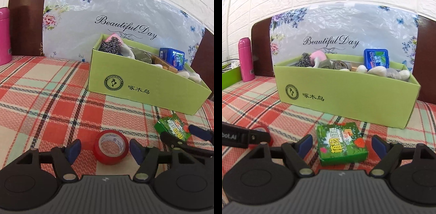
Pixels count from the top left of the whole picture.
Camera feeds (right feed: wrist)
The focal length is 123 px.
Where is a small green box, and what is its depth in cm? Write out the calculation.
Pixel: (341, 145)
Edge pixels: (317, 145), (365, 142)
Size in the image = sqrt((365 - 317)^2 + (145 - 142)^2) = 48 px
Physical size: about 6.1 cm
Depth = focal length * physical size / size in the image = 123 * 6.1 / 48 = 15.6 cm
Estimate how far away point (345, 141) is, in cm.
15.5
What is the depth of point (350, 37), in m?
0.287
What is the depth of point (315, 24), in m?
0.290
